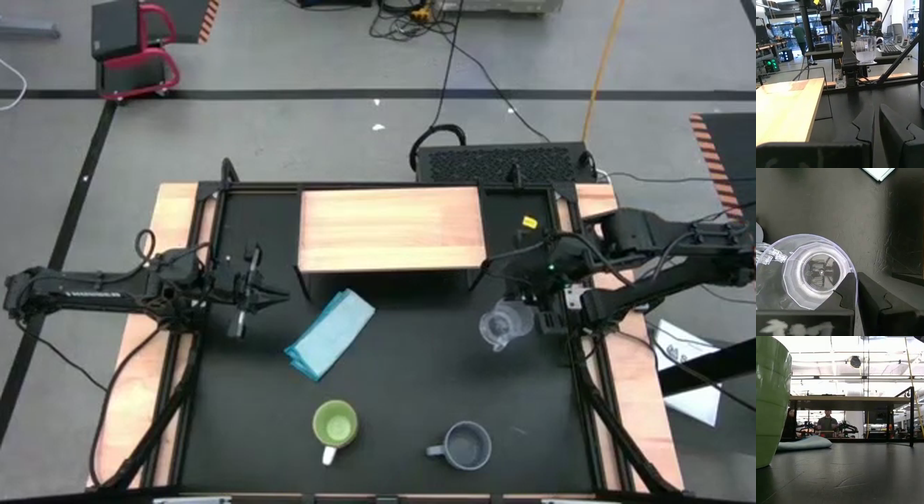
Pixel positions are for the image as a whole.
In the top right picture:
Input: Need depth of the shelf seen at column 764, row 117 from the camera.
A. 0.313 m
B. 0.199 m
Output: A.
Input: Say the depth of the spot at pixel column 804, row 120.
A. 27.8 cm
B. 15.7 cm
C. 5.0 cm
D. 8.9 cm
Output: A.
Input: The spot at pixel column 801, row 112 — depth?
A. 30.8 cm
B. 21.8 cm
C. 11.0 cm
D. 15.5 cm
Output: A.
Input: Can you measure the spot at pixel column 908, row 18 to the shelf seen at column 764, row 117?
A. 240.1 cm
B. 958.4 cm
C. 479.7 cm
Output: C.
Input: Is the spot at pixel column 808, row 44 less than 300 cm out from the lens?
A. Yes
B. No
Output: A.
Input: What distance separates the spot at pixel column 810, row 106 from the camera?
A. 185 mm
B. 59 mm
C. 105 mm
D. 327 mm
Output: D.
